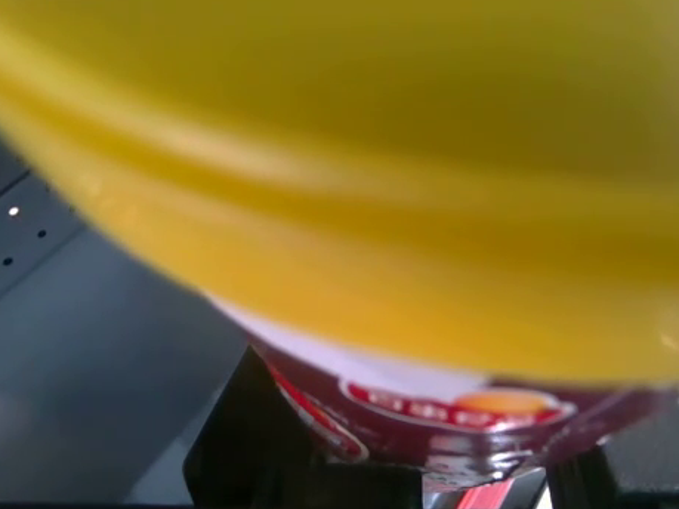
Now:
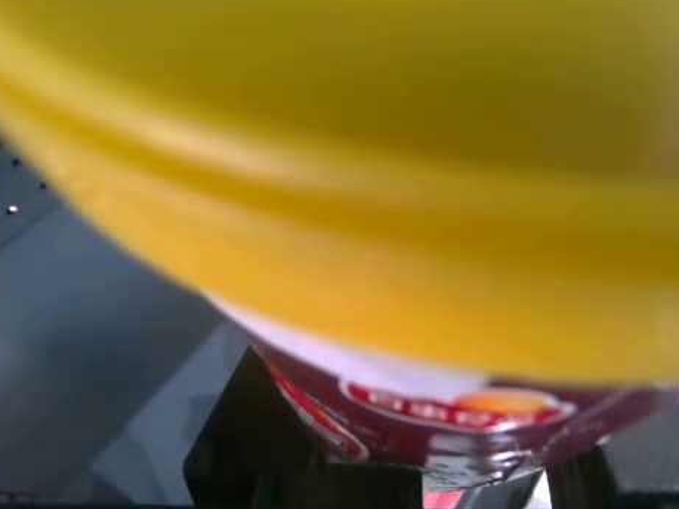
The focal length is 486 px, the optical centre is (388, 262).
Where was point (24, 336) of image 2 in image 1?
[22, 393]
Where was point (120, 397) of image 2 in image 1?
[123, 456]
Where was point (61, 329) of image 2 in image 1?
[61, 385]
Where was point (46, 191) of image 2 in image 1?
[46, 237]
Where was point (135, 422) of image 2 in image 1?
[138, 483]
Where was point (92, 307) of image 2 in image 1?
[92, 360]
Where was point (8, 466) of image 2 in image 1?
out of view
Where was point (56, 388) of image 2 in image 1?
[57, 448]
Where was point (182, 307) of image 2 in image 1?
[184, 358]
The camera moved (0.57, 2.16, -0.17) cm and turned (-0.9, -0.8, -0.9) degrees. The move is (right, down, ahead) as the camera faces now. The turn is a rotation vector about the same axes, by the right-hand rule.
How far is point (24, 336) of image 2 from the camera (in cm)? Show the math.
In image 1: (22, 393)
Lens distortion: small
Without the rotation = (22, 393) rotated by (0.9, 0.8, 0.9) degrees = (32, 378)
Shift in y = 378 - 336 = 42 px
Pixels from centre = 378 - 262 = 116 px
Depth = (focal length * move down - pixels from centre * move ahead) / shift = (486 * 2.16 - 116 * (-0.17)) / 42 = (1049.76 - (-19.72)) / 42 = 1069.48 / 42 = 25.5 cm
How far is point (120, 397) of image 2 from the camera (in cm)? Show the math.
In image 1: (123, 456)
Lens distortion: small
Without the rotation = (123, 456) rotated by (0.9, 0.8, 0.9) degrees = (130, 442)
Shift in y = 442 - 397 = 45 px
Pixels from centre = 442 - 262 = 180 px
Depth = (focal length * move down - pixels from centre * move ahead) / shift = (486 * 2.16 - 180 * (-0.17)) / 45 = (1049.76 - (-30.6)) / 45 = 1080.36 / 45 = 24.0 cm
